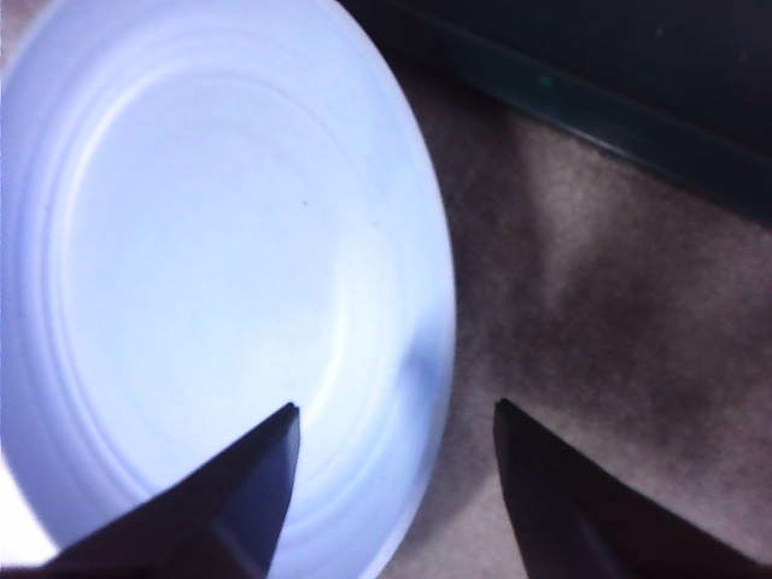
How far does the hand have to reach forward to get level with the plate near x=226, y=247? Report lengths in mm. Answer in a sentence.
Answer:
The forward distance from the fingertips along the gripper's pointing direction to the plate near x=226, y=247 is 61 mm.
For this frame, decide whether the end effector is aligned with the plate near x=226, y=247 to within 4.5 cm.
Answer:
No.
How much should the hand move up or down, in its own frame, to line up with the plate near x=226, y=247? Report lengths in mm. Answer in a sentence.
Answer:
The up/down move of the end effector in its own frame that lines it up with the plate near x=226, y=247 is 22 mm up.
